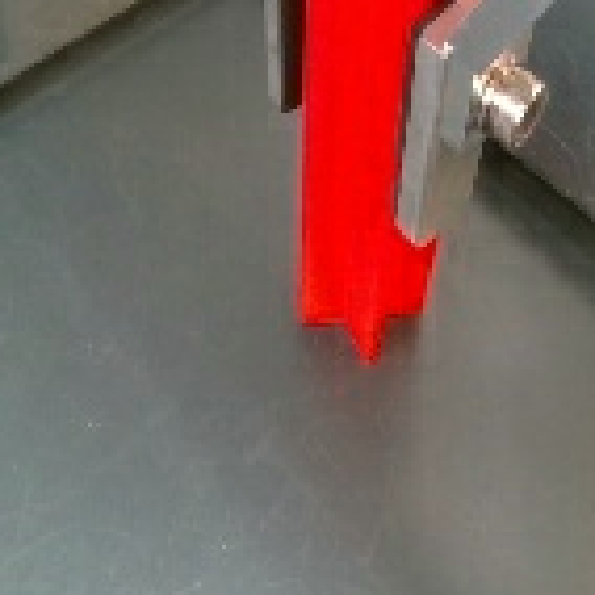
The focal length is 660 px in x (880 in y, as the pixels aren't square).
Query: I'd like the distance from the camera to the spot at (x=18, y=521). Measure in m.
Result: 0.16 m
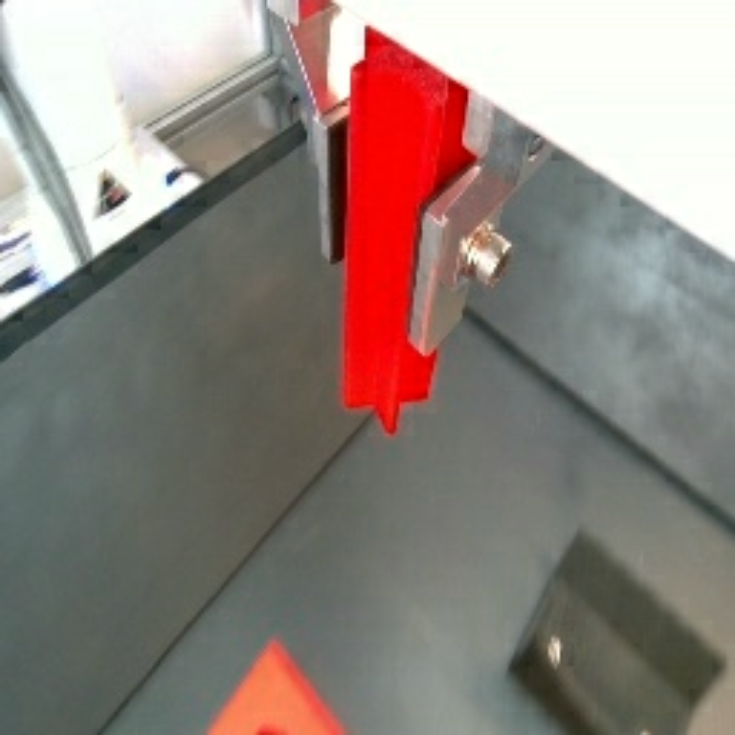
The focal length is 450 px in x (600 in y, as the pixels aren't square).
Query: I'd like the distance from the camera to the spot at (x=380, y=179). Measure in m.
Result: 0.13 m
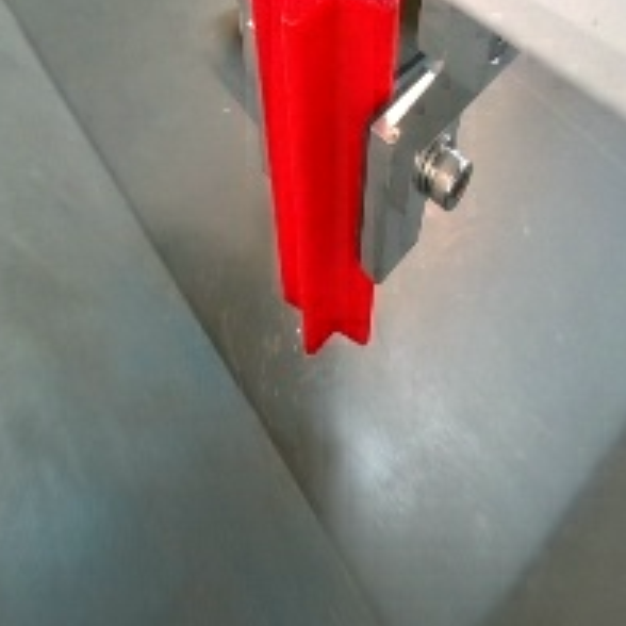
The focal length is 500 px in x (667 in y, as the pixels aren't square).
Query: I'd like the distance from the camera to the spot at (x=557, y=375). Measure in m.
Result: 0.25 m
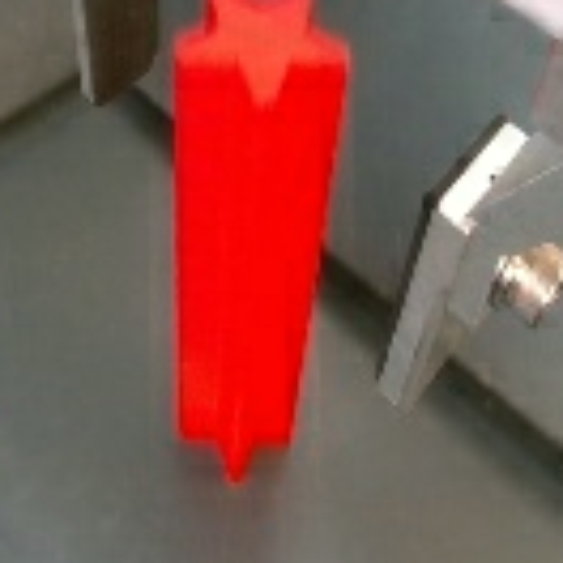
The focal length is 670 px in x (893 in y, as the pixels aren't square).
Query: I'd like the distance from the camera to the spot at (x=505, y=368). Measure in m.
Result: 0.21 m
